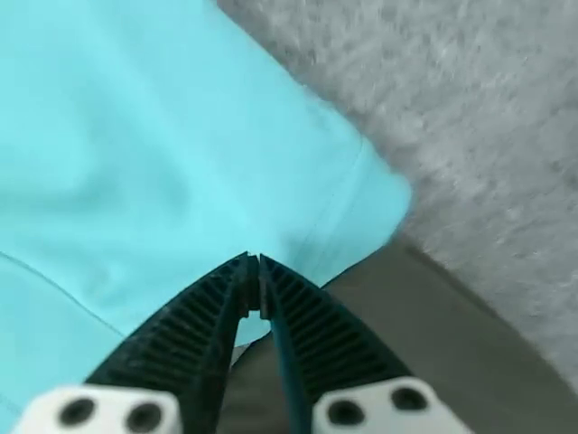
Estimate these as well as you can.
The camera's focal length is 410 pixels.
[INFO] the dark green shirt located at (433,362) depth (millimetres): 167
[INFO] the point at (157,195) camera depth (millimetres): 150
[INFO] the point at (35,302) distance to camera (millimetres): 165
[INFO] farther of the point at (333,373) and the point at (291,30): point at (291,30)
